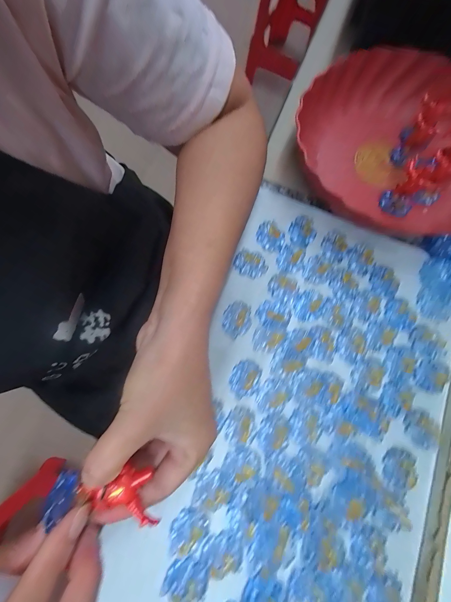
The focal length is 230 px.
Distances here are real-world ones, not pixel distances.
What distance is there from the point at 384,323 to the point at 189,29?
29.4 cm

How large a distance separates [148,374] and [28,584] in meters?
0.093

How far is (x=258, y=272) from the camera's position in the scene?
0.270 metres

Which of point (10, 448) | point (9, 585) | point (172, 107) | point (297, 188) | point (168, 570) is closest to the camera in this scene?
point (9, 585)

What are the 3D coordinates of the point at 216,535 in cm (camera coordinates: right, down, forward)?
(-0.8, 21.4, 21.0)

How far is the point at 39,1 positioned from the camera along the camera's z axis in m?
0.099

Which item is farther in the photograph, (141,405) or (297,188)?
(297,188)

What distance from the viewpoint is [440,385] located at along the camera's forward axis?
0.772ft

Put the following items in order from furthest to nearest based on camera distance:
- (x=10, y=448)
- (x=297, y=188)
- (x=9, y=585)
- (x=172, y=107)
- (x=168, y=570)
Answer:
(x=10, y=448) > (x=297, y=188) > (x=168, y=570) > (x=172, y=107) > (x=9, y=585)

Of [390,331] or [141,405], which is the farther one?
[390,331]

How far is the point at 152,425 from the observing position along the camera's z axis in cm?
12.1

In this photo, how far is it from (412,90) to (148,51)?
32.7 centimetres

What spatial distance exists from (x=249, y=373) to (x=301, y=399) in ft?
0.191

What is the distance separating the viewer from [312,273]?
265 mm

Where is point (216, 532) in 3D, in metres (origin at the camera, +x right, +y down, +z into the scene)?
(-0.009, 0.212, 0.210)

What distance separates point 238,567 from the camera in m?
0.201

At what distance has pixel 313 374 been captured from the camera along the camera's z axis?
239 mm

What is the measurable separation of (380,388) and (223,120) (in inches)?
11.31

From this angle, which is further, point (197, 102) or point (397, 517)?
point (397, 517)

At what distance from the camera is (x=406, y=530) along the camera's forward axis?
8.20 inches

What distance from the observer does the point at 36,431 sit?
0.559m

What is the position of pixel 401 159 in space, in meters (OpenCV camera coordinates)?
(0.222, -0.178, 0.290)

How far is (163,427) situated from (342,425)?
191 mm
